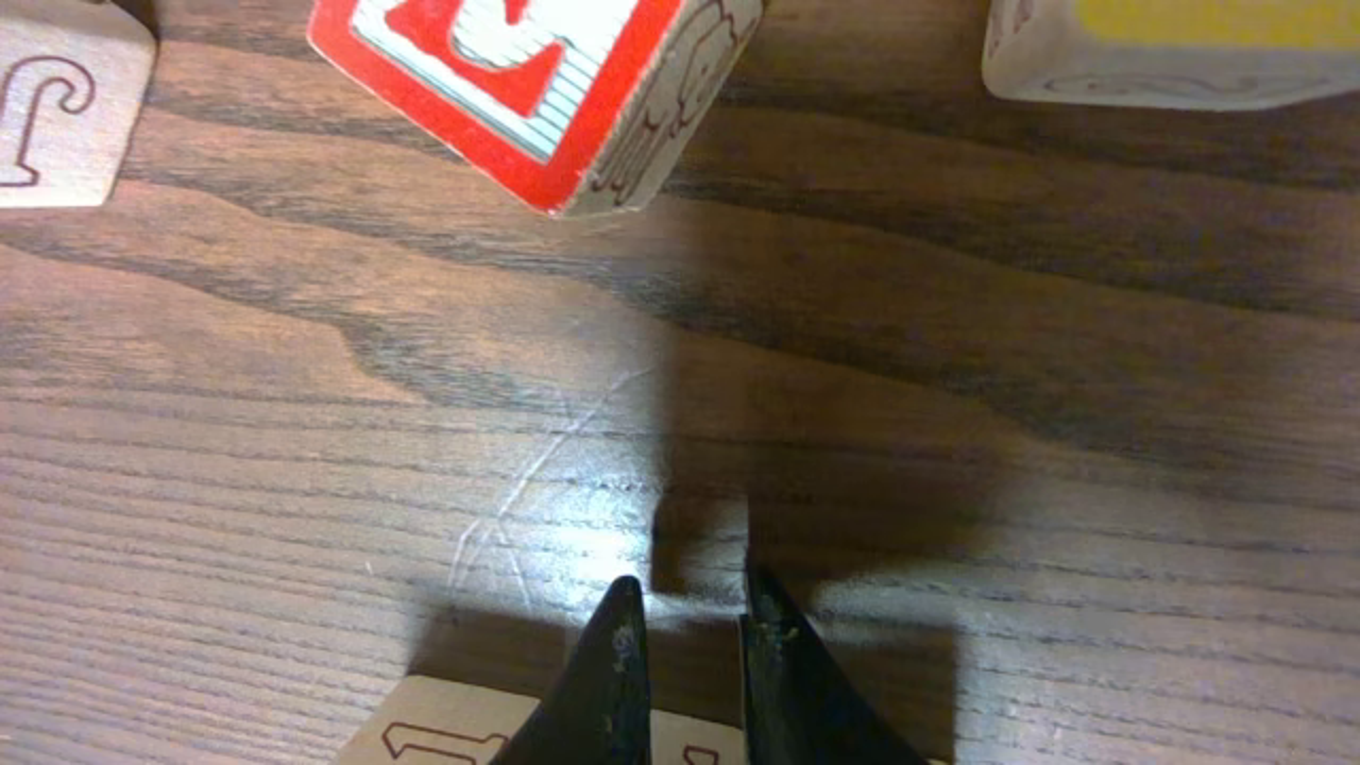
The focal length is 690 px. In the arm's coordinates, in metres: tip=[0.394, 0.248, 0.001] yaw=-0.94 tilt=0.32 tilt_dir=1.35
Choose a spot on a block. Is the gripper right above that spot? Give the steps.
Block: at (559, 86)
Where the gripper would land: (684, 600)
Offset right in the picture ≈ -0.005 m
Offset up in the picture ≈ 0.066 m
Picture right, in the arm's axes = (cos(yaw), sin(yaw)) = (cos(-0.94), sin(-0.94)) = (0.590, -0.808)
Picture up, in the arm's axes = (-sin(yaw), cos(yaw)) = (0.808, 0.590)
Move = offset right · picture right + offset up · picture up = -0.005 · (0.590, -0.808) + 0.066 · (0.808, 0.590) = (0.050, 0.043) m
New position = tip + move = (0.394, 0.248) + (0.050, 0.043) = (0.444, 0.291) m
Length of the move = √(0.050² + 0.043²) = 0.066 m
Lined up (within 0.02 m)? 0.066 ≥ 0.02, so no
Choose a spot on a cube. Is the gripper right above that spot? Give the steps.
Cube: at (77, 49)
Where the gripper would land: (684, 600)
Offset right in the picture ≈ -0.080 m
Offset up in the picture ≈ 0.077 m
Picture right, in the arm's axes = (cos(yaw), sin(yaw)) = (cos(-0.94), sin(-0.94)) = (0.590, -0.808)
Picture up, in the arm's axes = (-sin(yaw), cos(yaw)) = (0.808, 0.590)
Move = offset right · picture right + offset up · picture up = -0.080 · (0.590, -0.808) + 0.077 · (0.808, 0.590) = (0.015, 0.110) m
New position = tip + move = (0.394, 0.248) + (0.015, 0.110) = (0.409, 0.358) m
Length of the move = √(0.015² + 0.110²) = 0.111 m
Lined up (within 0.02 m)? 0.111 ≥ 0.02, so no
